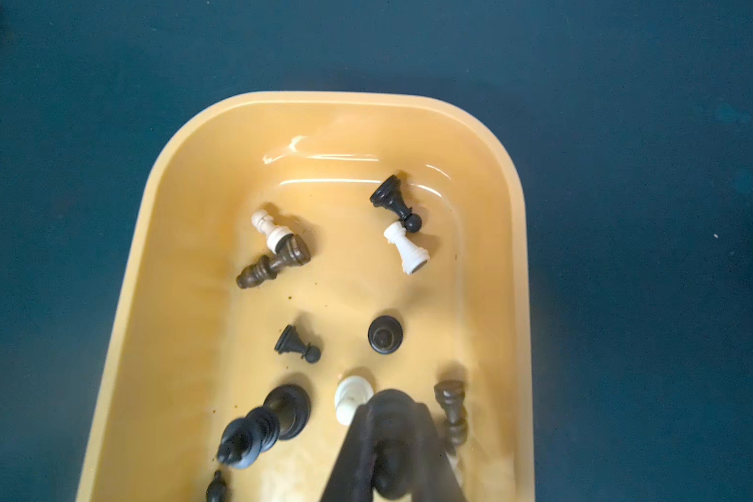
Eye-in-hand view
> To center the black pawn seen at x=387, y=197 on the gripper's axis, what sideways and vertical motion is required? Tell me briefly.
Go 0.3 centimeters to the right and 2.2 centimeters up.
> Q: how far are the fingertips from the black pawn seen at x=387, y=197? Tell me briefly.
My estimate: 12.5 centimeters.
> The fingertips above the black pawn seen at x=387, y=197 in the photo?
No.
